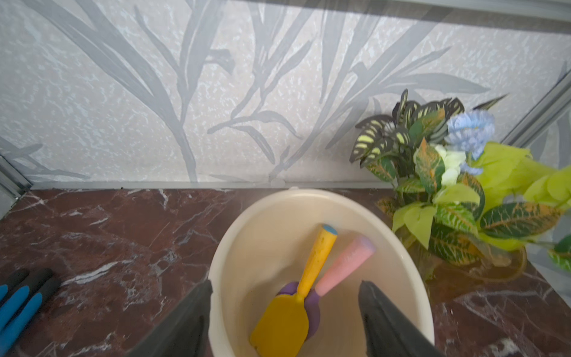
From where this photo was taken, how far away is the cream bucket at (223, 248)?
The cream bucket at (223, 248) lies at roughly 21.6 cm from the camera.
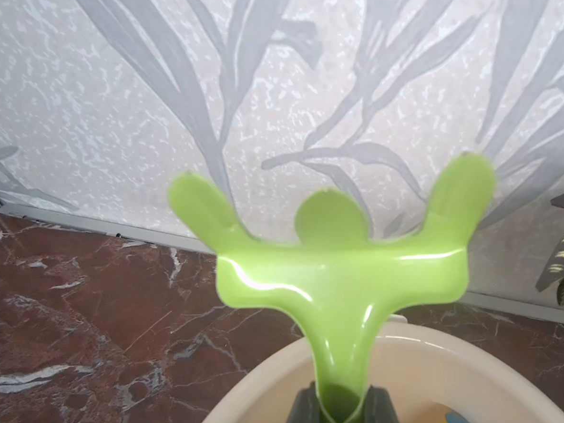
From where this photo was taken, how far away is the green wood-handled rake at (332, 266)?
The green wood-handled rake at (332, 266) lies at roughly 9.4 cm from the camera.
